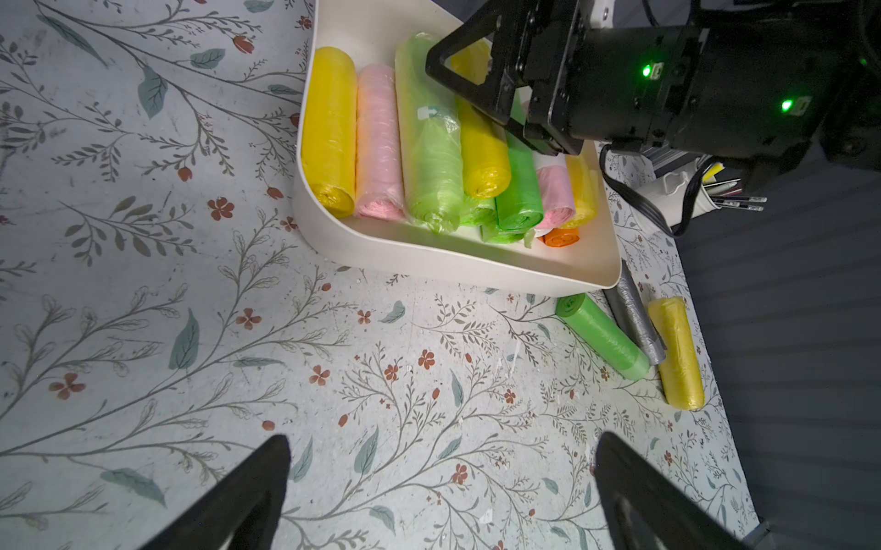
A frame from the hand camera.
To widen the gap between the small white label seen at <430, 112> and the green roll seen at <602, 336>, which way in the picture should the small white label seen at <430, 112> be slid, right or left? left
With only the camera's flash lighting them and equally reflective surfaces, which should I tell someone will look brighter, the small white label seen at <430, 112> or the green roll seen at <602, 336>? the small white label
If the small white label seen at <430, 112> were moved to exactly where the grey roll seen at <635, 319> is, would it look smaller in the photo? yes
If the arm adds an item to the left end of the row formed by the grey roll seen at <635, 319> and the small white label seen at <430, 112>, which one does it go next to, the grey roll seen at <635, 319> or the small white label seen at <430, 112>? the small white label
